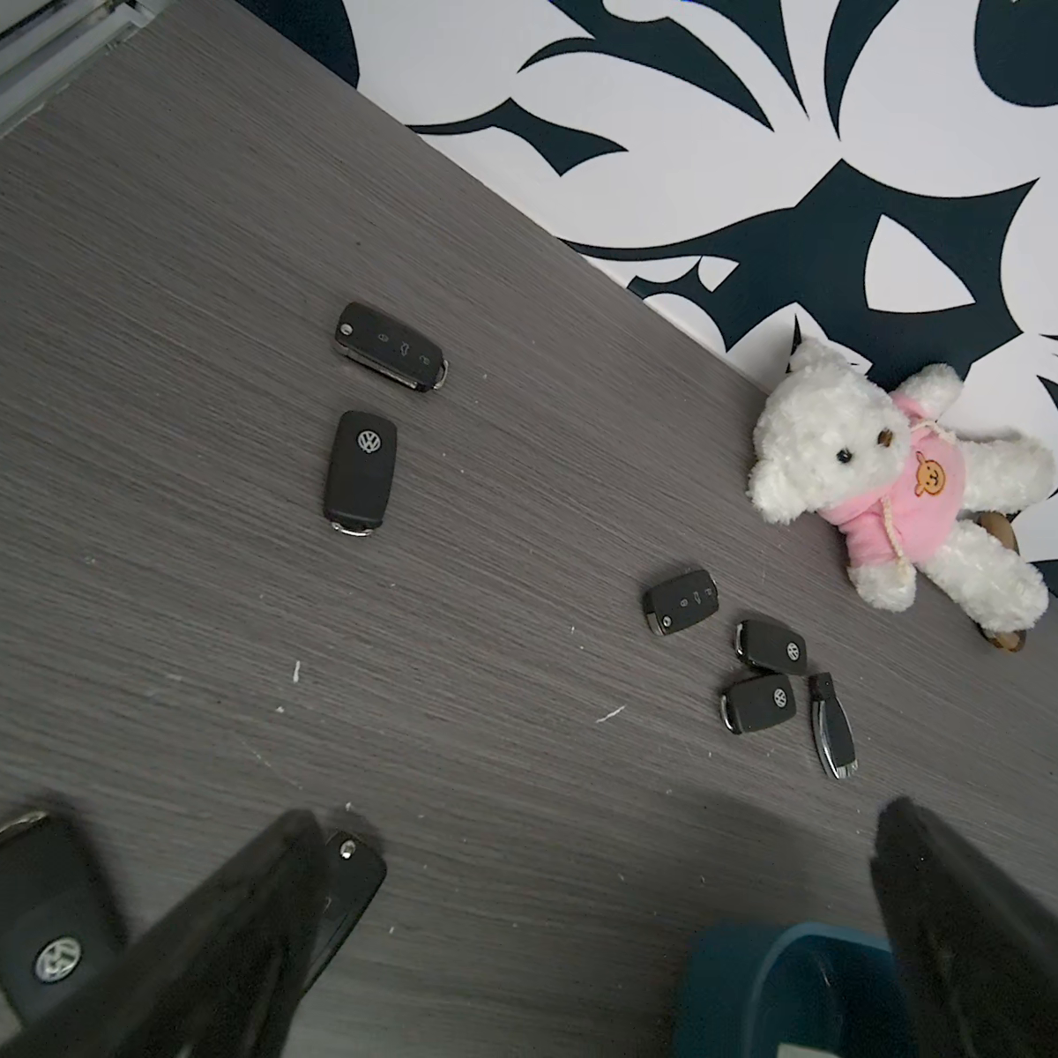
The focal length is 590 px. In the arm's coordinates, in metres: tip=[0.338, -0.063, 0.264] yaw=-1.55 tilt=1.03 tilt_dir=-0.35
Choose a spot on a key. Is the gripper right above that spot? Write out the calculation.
Key: at (352, 870)
Spot straight below the gripper: (326, 832)
Offset right in the image: about 0.011 m
Offset up in the image: about -0.014 m
Image right, in the arm's axes = (cos(yaw), sin(yaw)) = (cos(-1.55), sin(-1.55)) = (0.021, -1.000)
Image up, in the arm's axes = (-sin(yaw), cos(yaw)) = (1.000, 0.021)
Move = offset right * image right + offset up * image up = 0.011 * (0.021, -1.000) + (-0.014) * (1.000, 0.021) = (-0.014, -0.011) m
Target = tip + move = (0.338, -0.063) + (-0.014, -0.011) = (0.324, -0.074) m
Distance to move = sqrt((-0.014)^2 + (-0.011)^2) = 0.018 m
Lined up (within 0.02 m)? 0.018 < 0.02, so yes
